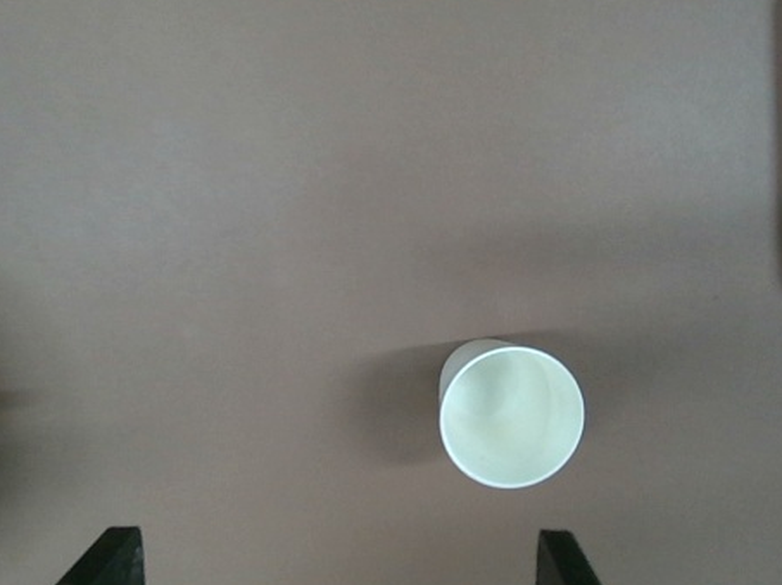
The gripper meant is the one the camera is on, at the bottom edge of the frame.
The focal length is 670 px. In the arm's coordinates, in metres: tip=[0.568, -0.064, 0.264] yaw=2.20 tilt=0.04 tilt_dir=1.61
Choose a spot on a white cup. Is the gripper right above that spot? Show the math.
White cup: at (511, 401)
Where the gripper would land: (353, 365)
Offset right in the picture ≈ 0.102 m
Offset up in the picture ≈ -0.028 m
Picture right, in the arm's axes = (cos(yaw), sin(yaw)) = (cos(2.20), sin(2.20)) = (-0.589, 0.808)
Picture up, in the arm's axes = (-sin(yaw), cos(yaw)) = (-0.808, -0.589)
Move = offset right × picture right + offset up × picture up = 0.102 × (-0.589, 0.808) + (-0.028) × (-0.808, -0.589) = (-0.037, 0.099) m
New position = tip + move = (0.568, -0.064) + (-0.037, 0.099) = (0.531, 0.035) m
Length of the move = √((-0.037)² + 0.099²) = 0.106 m
Lined up (within 0.02 m)? 0.106 ≥ 0.02, so no
